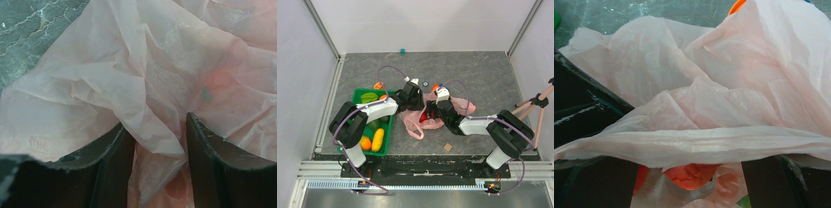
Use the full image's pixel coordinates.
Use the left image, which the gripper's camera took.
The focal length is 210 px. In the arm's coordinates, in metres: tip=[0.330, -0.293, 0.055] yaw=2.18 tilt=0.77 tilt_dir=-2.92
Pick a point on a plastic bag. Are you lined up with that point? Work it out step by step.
Plastic bag: at (149, 62)
Going straight down, the gripper lands at: (161, 117)
Offset right in the picture ~ -0.011 m
Offset up in the picture ~ 0.040 m
Picture right, in the arm's axes = (cos(yaw), sin(yaw)) = (cos(2.18), sin(2.18)) = (-0.572, 0.820)
Picture up, in the arm's axes = (-sin(yaw), cos(yaw)) = (-0.820, -0.572)
Move = offset right * picture right + offset up * picture up = -0.011 * (-0.572, 0.820) + 0.040 * (-0.820, -0.572) = (-0.027, -0.032) m
Target = tip + move = (0.330, -0.293) + (-0.027, -0.032) = (0.303, -0.325) m
Distance to move = sqrt((-0.027)**2 + (-0.032)**2) = 0.042 m
Lined up (within 0.02 m)? 0.042 >= 0.02, so no
